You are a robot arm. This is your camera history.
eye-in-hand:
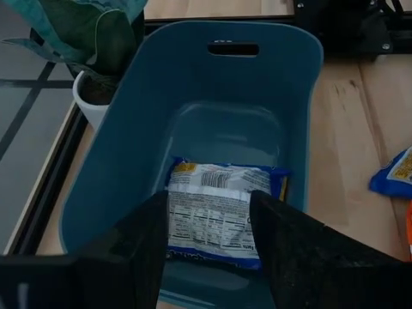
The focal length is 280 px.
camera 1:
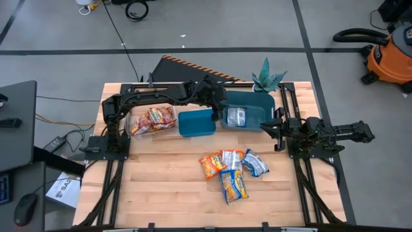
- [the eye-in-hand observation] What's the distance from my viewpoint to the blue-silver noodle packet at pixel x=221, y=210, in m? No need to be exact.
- ~0.26m.
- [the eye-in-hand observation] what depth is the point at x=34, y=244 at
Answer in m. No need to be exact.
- ~0.30m.
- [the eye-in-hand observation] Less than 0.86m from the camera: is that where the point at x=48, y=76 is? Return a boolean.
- False
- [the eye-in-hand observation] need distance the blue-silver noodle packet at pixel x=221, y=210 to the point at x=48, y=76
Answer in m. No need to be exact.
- ~1.80m.
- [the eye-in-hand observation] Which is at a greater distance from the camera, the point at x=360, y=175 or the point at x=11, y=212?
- The point at x=11, y=212.
